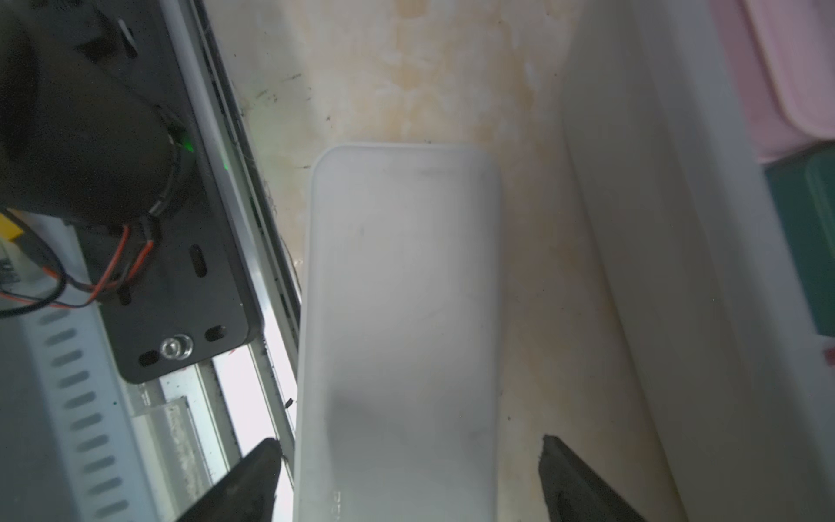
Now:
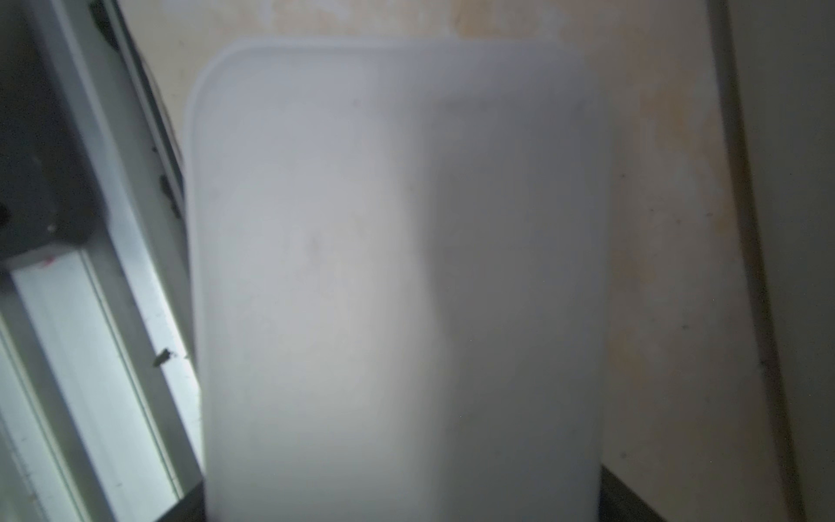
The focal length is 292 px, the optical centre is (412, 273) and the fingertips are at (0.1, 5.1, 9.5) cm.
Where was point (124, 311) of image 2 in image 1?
[266, 374]
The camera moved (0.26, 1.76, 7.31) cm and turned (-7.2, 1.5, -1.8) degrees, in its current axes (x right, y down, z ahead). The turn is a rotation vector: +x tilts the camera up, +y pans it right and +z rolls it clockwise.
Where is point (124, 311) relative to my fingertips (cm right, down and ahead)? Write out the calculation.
Match in image 1: (266, 374)
Lens distortion: small
Corrected for the turn = (266, 374) rotated by (7.2, -1.5, 1.8) degrees = (259, 331)
Disparity in x = 259 - 124 = 135 px
Pixels from centre = 259 - 412 = -153 px
Depth = (focal length * move right - pixels from centre * move ahead) / disparity = (292 * 0.26 - (-153) * 7.31) / 135 = (75.92 - (-1118.43)) / 135 = 1194.35 / 135 = 8.8 cm
Right of the camera = (x - centre x) * depth / focal length = (124 - 412) * 8.8 / 292 = -8.7 cm
Down from the camera = (y - centre y) * depth / focal length = (311 - 273) * 8.8 / 292 = 1.1 cm
Offset = (right, down, depth) - fingertips = (-8.7, 1.1, 8.8) - (0.1, 5.1, 9.5) = (-8.8, -4.0, -0.7) cm
Between the fingers? no
